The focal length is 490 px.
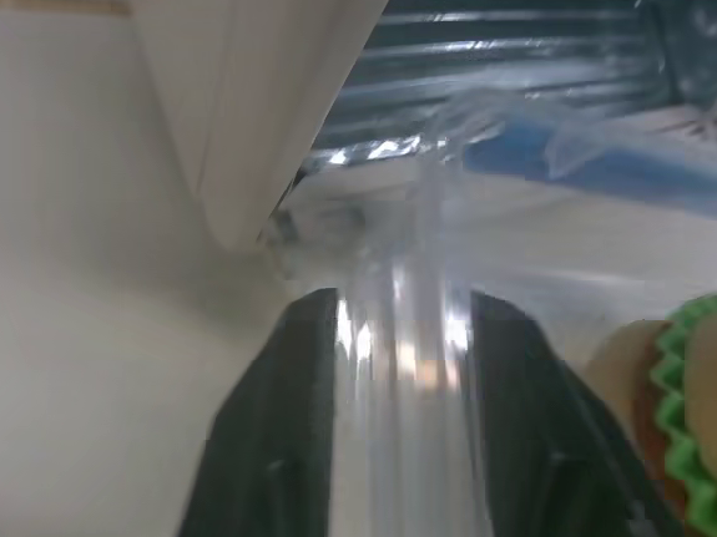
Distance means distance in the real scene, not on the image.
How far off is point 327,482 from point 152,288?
0.103 metres

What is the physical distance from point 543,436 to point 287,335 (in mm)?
40

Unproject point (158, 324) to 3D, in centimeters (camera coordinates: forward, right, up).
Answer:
(14.8, -6.0, -1.7)

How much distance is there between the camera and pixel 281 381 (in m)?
0.069

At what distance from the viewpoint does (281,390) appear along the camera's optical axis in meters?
0.068

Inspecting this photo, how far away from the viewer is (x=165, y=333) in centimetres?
14.8

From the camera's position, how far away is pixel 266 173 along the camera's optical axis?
10.9 cm

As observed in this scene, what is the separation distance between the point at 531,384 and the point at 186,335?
0.110 metres

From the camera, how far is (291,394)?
6.8 cm

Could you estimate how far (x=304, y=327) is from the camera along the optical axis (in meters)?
0.080

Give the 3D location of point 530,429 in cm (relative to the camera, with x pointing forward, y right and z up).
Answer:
(6.6, 2.3, -2.2)

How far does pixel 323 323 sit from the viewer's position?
8.2 cm

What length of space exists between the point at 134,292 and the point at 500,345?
0.115 m

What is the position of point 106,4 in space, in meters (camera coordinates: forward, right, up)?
(0.177, -0.092, 0.096)

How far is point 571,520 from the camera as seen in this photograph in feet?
0.199

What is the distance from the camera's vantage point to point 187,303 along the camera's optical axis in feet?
0.496
